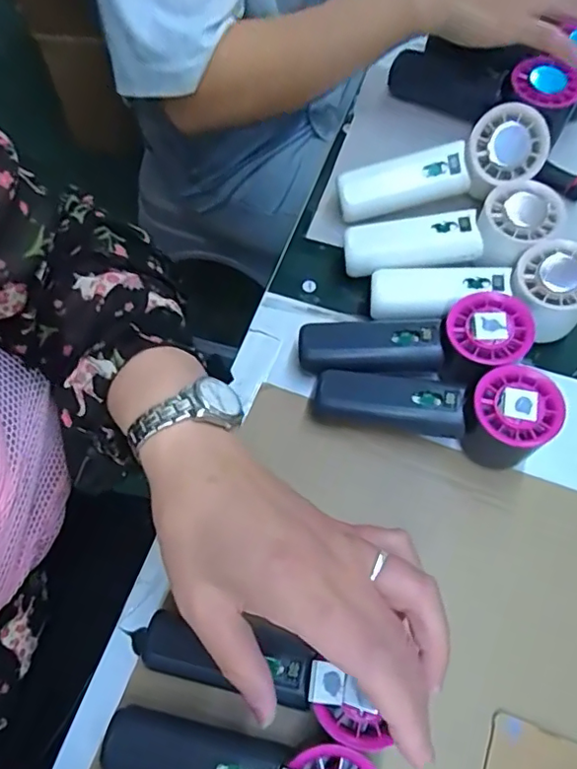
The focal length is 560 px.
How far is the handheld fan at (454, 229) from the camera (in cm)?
42.8
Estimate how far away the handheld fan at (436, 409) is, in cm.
38.6
